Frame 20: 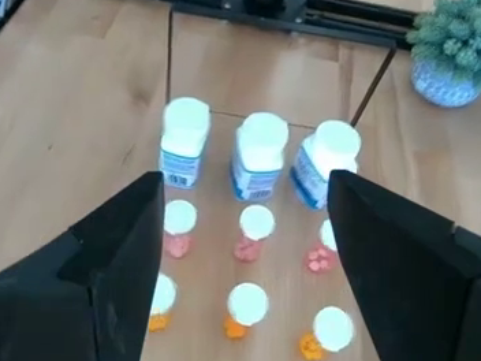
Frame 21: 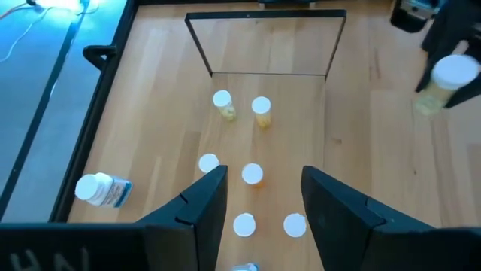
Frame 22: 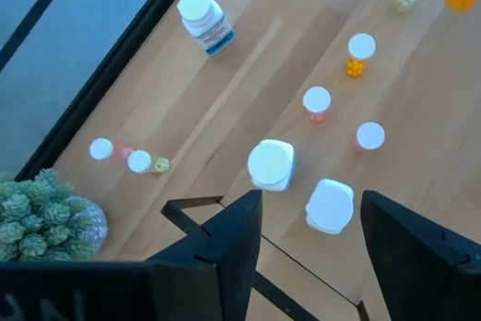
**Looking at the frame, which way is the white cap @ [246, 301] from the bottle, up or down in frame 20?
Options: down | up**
down

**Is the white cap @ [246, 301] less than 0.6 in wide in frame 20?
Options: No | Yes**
No

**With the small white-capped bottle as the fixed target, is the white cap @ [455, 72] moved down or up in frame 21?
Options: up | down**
down

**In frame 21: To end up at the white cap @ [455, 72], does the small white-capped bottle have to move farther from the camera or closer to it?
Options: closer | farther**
closer

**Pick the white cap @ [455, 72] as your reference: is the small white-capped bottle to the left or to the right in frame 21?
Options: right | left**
left

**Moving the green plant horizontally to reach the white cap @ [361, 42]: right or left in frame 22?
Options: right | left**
right

